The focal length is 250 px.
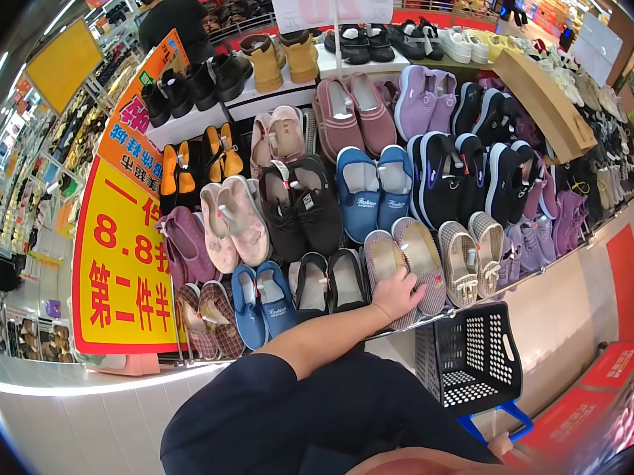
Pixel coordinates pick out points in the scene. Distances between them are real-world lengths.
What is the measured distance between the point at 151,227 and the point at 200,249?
0.682 ft

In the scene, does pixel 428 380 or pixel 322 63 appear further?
pixel 428 380

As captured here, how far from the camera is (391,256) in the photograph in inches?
21.29

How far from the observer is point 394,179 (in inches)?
22.73

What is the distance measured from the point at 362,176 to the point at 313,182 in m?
0.117

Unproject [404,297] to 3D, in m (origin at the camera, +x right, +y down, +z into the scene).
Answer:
(0.184, 0.128, 0.484)

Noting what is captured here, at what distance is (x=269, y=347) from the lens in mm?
345

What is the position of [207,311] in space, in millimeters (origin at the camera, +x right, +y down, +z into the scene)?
(-301, 201, 600)

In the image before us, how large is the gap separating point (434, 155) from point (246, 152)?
548mm

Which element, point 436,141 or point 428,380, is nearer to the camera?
point 436,141

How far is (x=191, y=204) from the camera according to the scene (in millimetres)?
820

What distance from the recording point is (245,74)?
0.615 metres

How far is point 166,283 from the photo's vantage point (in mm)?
648

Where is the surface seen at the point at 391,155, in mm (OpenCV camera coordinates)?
(170, -188, 521)

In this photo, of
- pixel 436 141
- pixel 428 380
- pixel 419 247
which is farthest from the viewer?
pixel 428 380

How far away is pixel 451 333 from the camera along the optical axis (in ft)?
3.866

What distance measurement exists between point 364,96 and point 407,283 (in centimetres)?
47.5

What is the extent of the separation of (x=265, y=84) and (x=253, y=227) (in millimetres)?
408

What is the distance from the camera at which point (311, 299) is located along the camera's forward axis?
1.959 ft

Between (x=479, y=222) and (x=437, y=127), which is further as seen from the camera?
(x=437, y=127)

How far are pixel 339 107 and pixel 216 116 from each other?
1.315 feet

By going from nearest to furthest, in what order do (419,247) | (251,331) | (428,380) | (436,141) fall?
(436,141) → (419,247) → (251,331) → (428,380)

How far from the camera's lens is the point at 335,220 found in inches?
21.51
